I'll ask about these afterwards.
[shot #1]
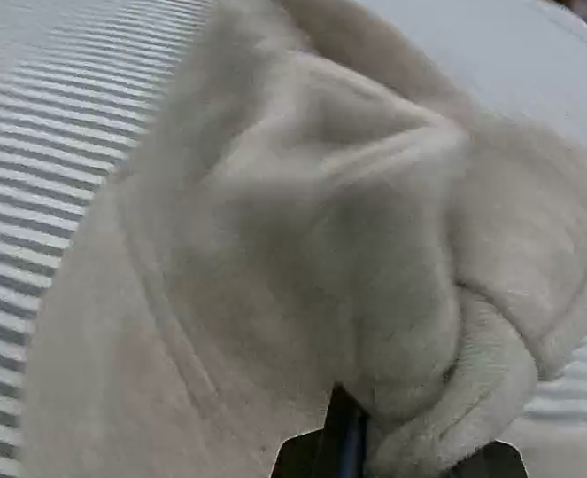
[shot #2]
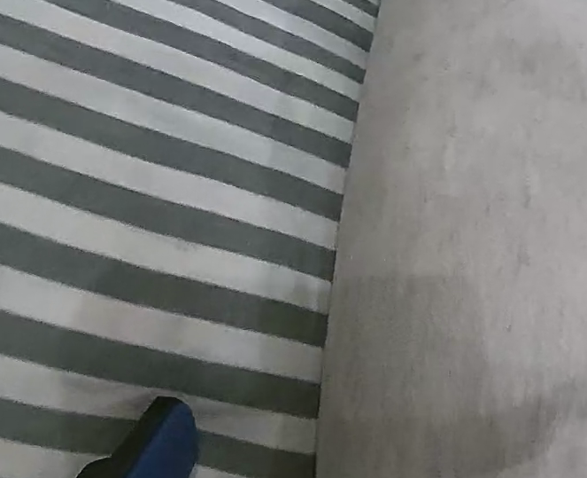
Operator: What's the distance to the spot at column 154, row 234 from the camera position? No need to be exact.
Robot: about 117mm
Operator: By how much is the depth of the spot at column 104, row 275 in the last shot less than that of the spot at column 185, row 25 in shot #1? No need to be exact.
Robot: 484mm
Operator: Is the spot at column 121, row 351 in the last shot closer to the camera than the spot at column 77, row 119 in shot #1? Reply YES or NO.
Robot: YES
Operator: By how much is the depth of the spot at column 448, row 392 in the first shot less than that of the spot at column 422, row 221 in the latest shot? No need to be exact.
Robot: 25mm
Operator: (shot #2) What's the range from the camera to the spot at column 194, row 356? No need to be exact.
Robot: about 113mm
